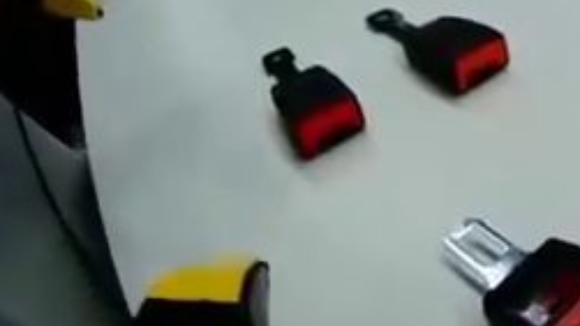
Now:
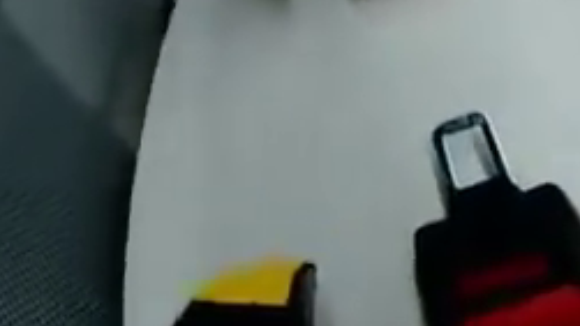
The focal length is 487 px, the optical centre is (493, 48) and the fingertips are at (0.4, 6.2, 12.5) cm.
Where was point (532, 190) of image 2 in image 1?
[540, 247]
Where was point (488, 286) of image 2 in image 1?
[553, 303]
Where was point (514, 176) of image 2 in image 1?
[520, 246]
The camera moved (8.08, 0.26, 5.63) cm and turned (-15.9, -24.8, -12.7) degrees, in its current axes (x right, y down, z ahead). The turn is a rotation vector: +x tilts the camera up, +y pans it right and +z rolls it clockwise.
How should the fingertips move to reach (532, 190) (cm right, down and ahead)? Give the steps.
Same point in image 1: (540, 247)
Lens distortion: significant, but it mostly cancels in the depth
Corrected for the turn = (540, 247) rotated by (15.9, 24.8, 12.7) degrees = (728, 146)
Shift in x = 728 - 532 = 196 px
Pixels from centre = 728 - 493 = 235 px
Depth = (focal length * move right - pixels from centre * move ahead) / shift = (487 * 8.08 - 235 * 5.63) / 196 = (3934.96 - 1323.05) / 196 = 2611.91 / 196 = 13.3 cm
Right of the camera = (x - centre x) * depth / focal length = (532 - 493) * 13.3 / 487 = 1.1 cm
Down from the camera = (y - centre y) * depth / focal length = (190 - 48) * 13.3 / 487 = 3.9 cm
Offset = (right, down, depth) - fingertips = (1.1, 3.9, 13.3) - (0.4, 6.2, 12.5) = (0.7, -2.3, 0.8) cm
If I closed now, would that point be between the fingertips? no
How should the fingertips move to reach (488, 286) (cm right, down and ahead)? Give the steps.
Same point in image 1: (553, 303)
Lens distortion: significant, but it mostly cancels in the depth
Corrected for the turn = (553, 303) rotated by (15.9, 24.8, 12.7) degrees = (725, 200)
Shift in x = 725 - 488 = 237 px
Pixels from centre = 725 - 493 = 232 px
Depth = (focal length * move right - pixels from centre * move ahead) / shift = (487 * 8.08 - 232 * 5.63) / 237 = (3934.96 - 1306.16) / 237 = 2628.8 / 237 = 11.1 cm
Right of the camera ≈ -0.1 cm
Down from the camera ≈ 5.9 cm
Offset = (right, down, depth) - fingertips = (-0.1, 5.9, 11.1) - (0.4, 6.2, 12.5) = (-0.5, -0.3, -1.4) cm
If I closed now, would that point be between the fingertips? yes
